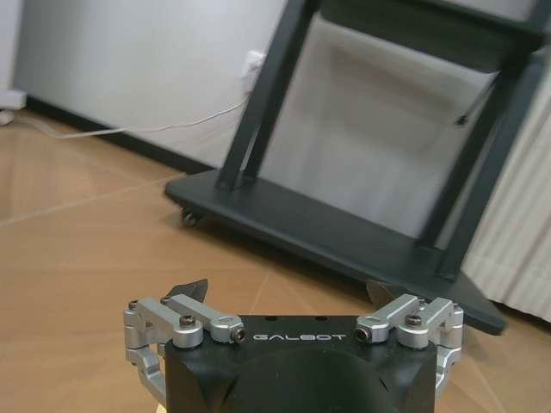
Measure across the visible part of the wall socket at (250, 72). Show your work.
Actual size ≈ 10.8 cm
Endpoints: (244, 91), (257, 52)
Apparent size = sqrt((257 - 244)^2 + (91 - 52)^2) = 41 px
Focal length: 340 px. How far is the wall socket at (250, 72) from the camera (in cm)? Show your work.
Depth = focal length * actual size / apparent size = 340 * 10.8 / 41 = 89.6 cm
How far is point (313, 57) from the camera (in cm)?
87.7
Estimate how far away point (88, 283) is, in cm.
39.7
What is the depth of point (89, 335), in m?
0.325
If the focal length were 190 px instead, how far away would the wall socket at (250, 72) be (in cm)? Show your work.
Depth = focal length * actual size / apparent size = 190 * 10.8 / 41 = 50.0 cm
